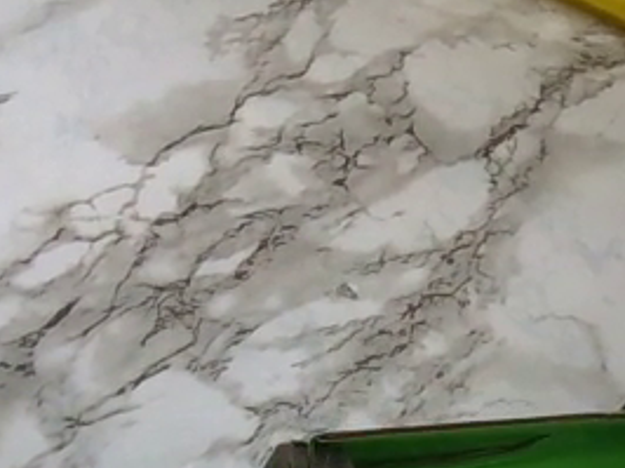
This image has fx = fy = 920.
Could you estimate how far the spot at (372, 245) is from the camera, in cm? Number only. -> 29.8
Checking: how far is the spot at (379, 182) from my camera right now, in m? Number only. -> 0.316
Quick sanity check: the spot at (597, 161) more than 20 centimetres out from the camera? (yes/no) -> yes
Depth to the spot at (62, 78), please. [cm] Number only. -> 29.9
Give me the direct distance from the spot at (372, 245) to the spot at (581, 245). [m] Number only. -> 0.084
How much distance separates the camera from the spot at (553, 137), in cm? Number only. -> 36.1
